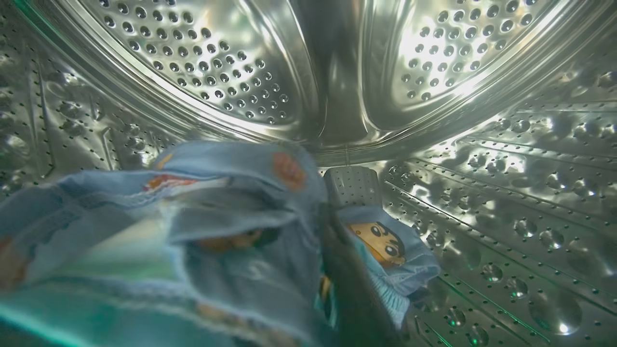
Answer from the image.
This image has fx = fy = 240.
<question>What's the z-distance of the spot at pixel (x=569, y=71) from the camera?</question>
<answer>18.7 cm.</answer>
